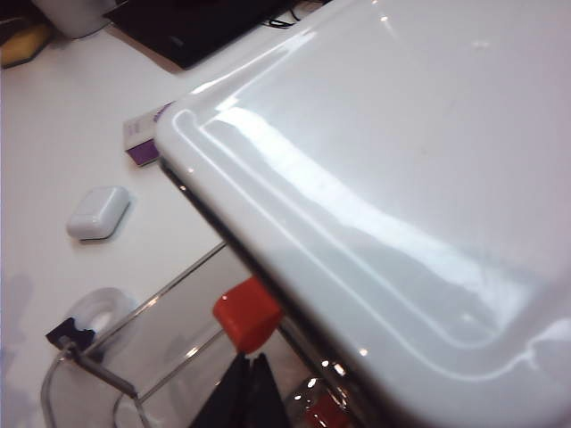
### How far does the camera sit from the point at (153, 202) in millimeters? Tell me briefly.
Approximately 370 mm.

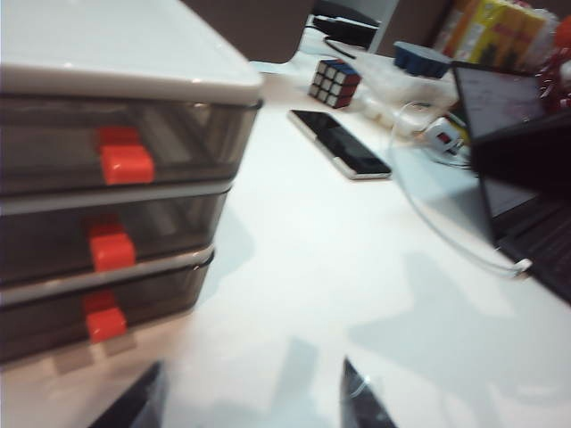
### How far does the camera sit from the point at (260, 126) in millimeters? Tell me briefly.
Approximately 537 mm.

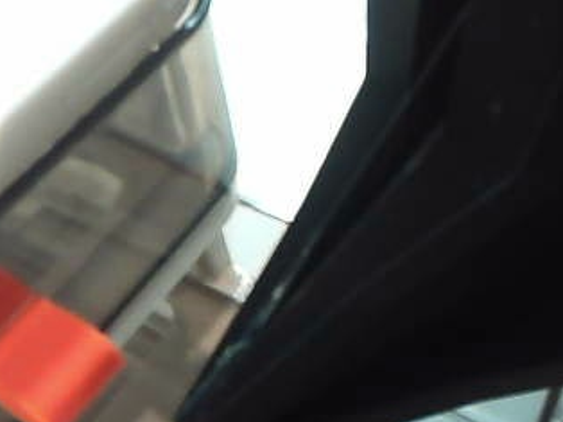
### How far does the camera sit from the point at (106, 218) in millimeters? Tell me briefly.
Approximately 135 mm.

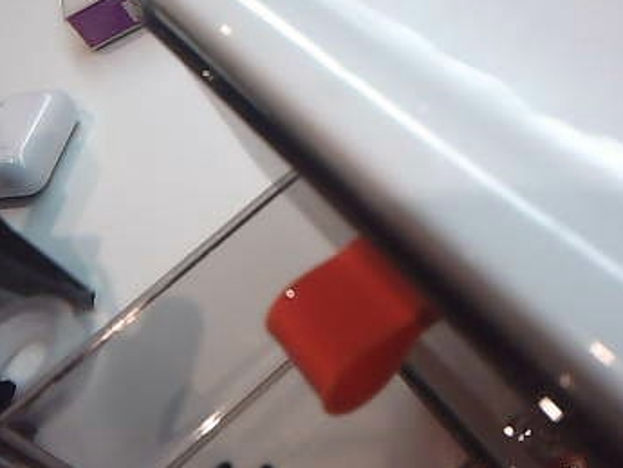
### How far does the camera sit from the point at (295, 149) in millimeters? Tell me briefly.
Approximately 90 mm.

